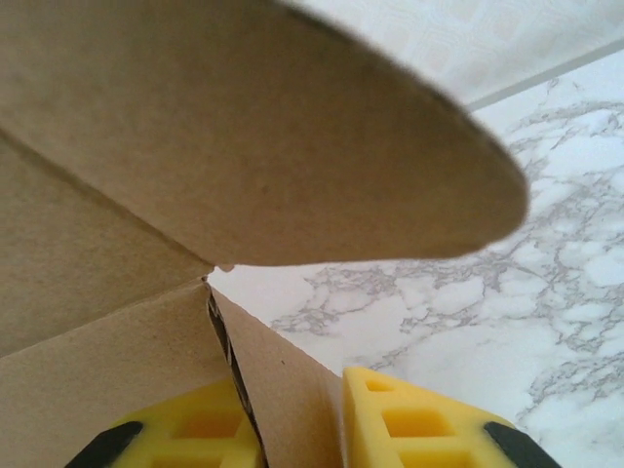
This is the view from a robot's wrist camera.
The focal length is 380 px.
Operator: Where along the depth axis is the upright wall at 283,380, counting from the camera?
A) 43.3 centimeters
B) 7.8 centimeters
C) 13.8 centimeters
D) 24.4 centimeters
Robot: B) 7.8 centimeters
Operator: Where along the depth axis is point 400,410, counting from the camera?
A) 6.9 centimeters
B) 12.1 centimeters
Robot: A) 6.9 centimeters
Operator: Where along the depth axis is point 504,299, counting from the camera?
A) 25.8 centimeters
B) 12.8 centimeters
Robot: A) 25.8 centimeters
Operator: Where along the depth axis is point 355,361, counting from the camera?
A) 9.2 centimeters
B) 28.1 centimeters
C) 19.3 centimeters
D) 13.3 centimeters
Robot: B) 28.1 centimeters
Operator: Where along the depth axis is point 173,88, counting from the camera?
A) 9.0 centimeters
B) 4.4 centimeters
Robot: B) 4.4 centimeters
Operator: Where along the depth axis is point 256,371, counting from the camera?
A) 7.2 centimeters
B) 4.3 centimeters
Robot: A) 7.2 centimeters
